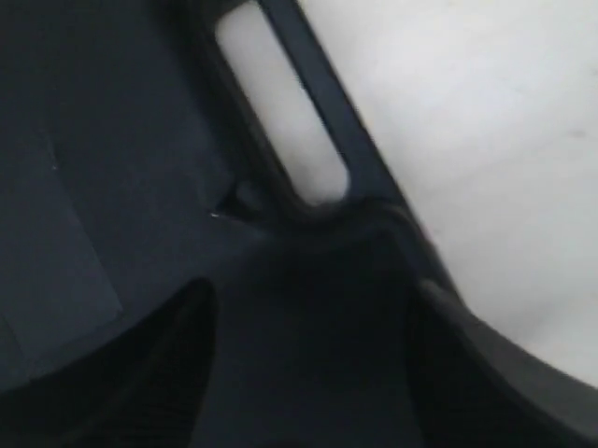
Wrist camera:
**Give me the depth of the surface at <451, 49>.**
193 millimetres

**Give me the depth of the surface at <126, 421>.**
63 millimetres

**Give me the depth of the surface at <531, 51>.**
187 millimetres

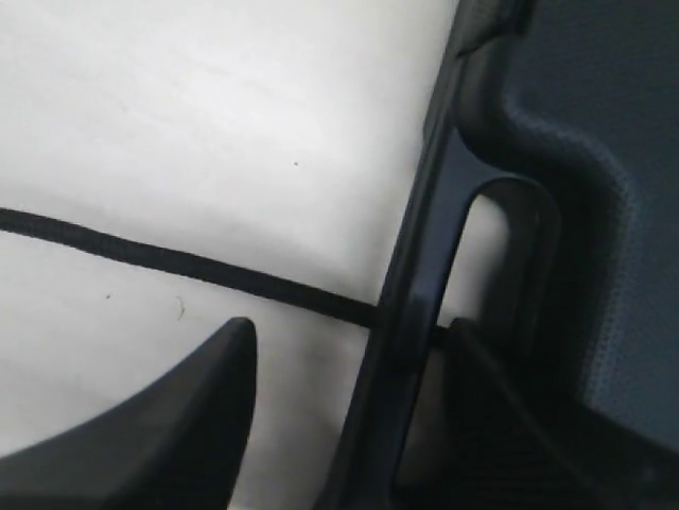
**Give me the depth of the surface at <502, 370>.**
92 millimetres

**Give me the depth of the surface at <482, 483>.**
94 millimetres

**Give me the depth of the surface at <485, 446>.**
93 millimetres

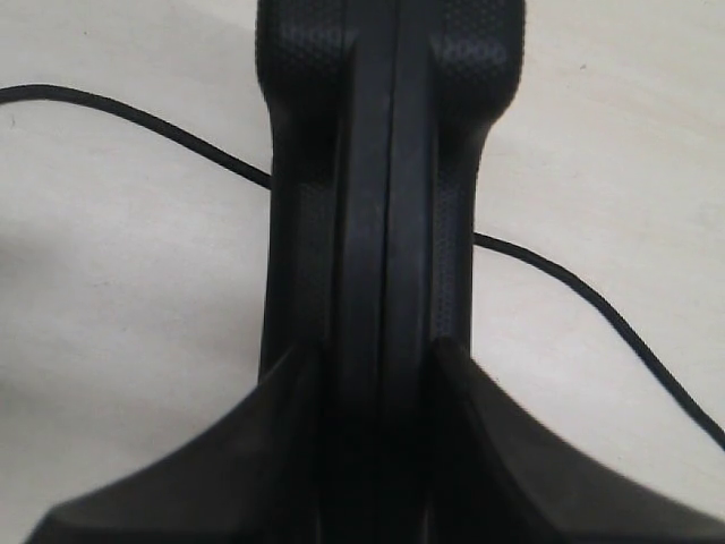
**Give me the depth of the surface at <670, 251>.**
363 millimetres

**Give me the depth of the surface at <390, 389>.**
110 millimetres

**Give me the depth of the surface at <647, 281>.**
359 millimetres

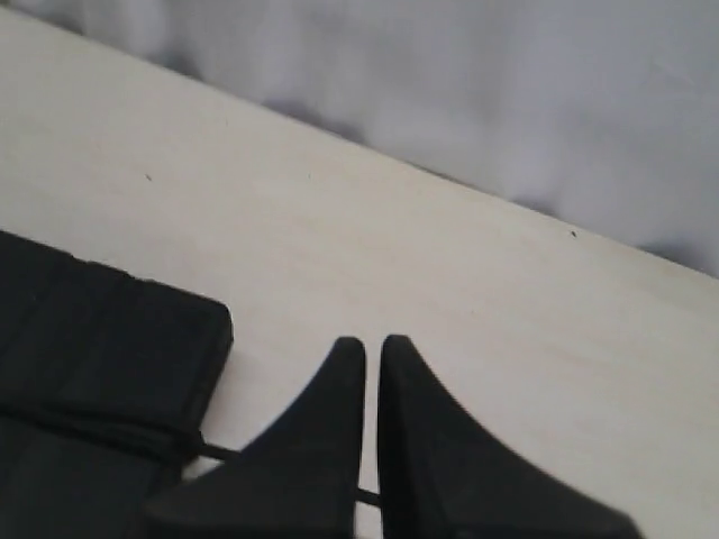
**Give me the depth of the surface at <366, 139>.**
614 millimetres

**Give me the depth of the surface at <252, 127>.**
592 millimetres

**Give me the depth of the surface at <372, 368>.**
450 millimetres

